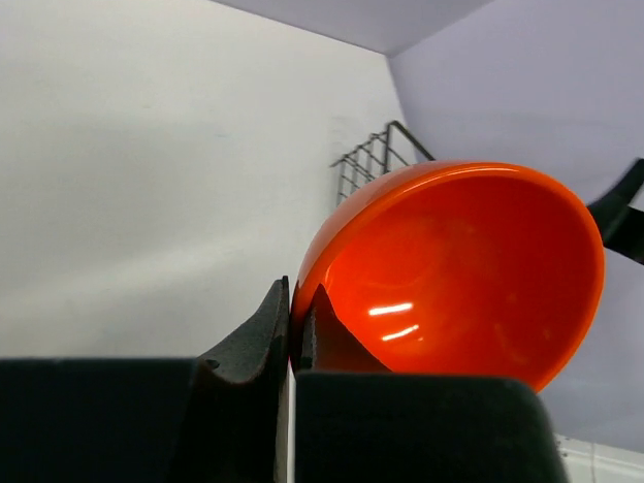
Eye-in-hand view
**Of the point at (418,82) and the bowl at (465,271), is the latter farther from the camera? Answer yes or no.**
no

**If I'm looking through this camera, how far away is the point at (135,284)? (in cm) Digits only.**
35.6

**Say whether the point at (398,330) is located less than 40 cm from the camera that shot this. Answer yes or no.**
yes

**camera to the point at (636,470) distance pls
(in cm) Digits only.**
53.0

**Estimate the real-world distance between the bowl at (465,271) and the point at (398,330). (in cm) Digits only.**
4.0

